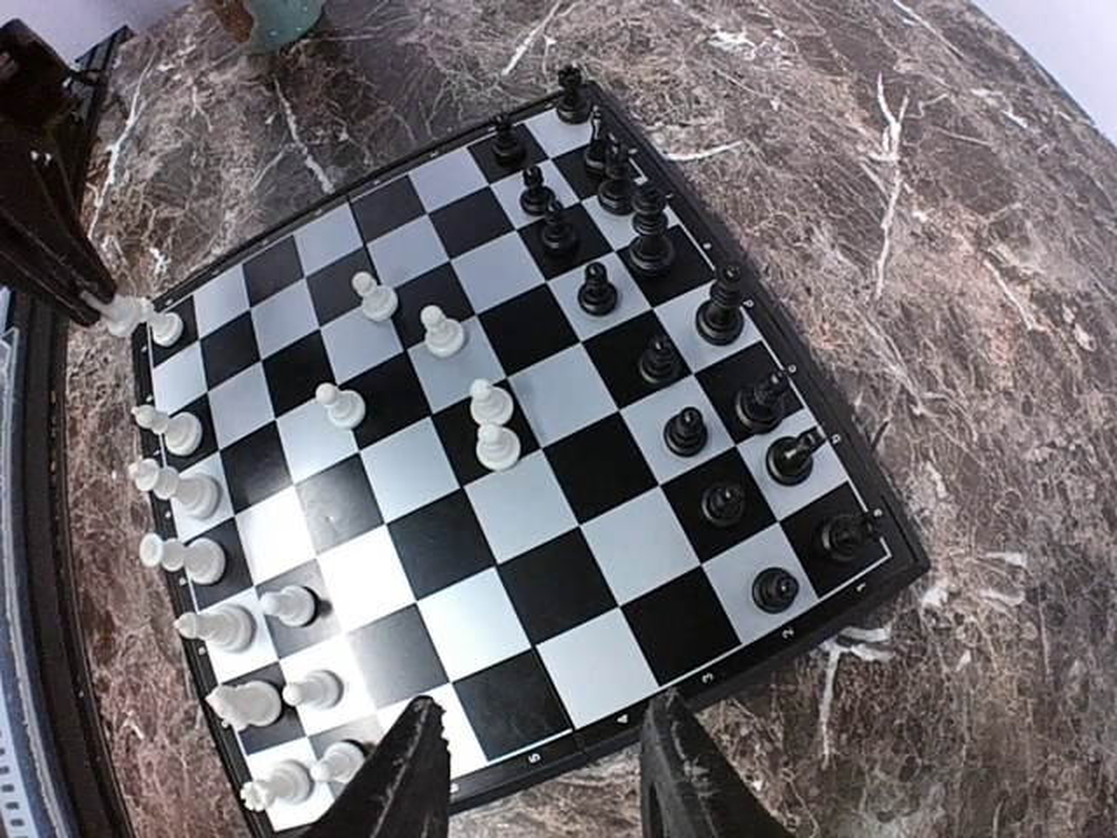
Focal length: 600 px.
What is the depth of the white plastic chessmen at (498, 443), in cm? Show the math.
True span ≈ 1.6 cm
Edges: (498, 426), (498, 470)
Span in the image = 470 − 426 = 44 px
Distance = focal length × true span / span in the image = 600 × 1.6 / 44 = 21.8 cm
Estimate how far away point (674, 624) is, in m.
0.192
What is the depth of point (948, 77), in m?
0.280
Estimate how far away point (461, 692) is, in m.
0.193
